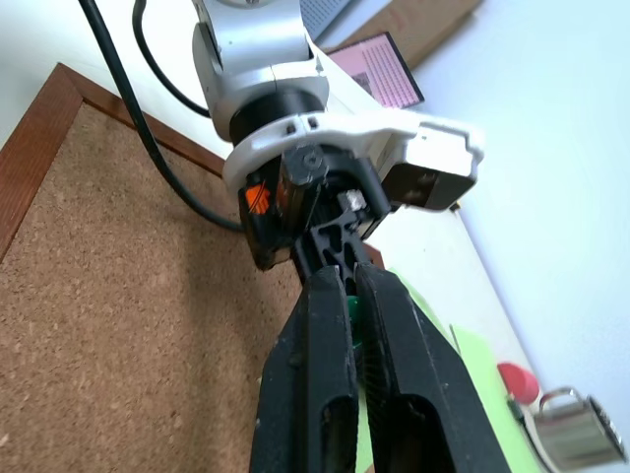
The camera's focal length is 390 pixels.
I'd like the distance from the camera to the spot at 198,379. 17.1 cm.
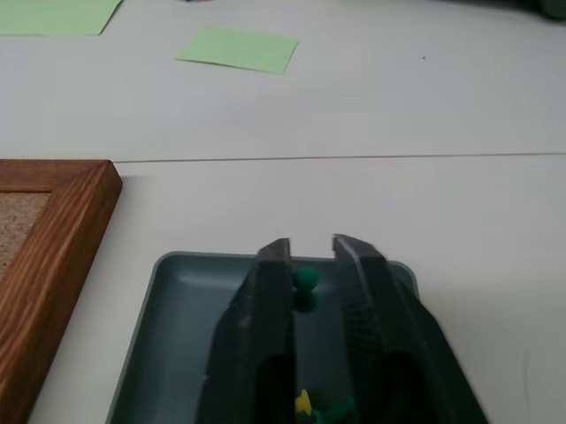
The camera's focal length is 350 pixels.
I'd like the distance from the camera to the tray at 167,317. 12.0 cm.
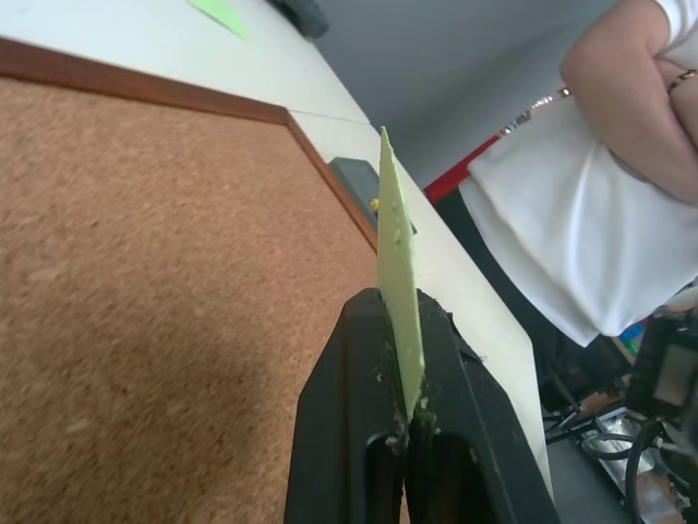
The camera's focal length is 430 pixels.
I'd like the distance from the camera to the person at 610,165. 59.8 cm.
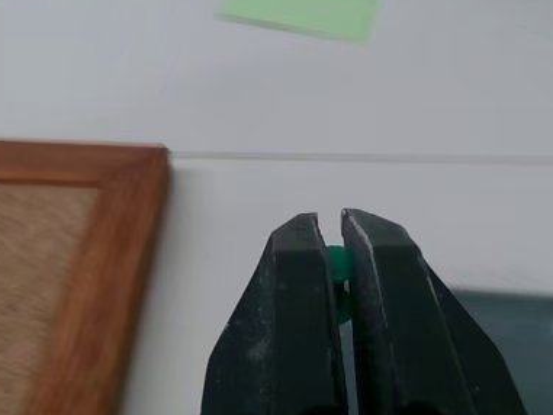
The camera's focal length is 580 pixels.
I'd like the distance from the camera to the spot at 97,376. 13.5 cm.
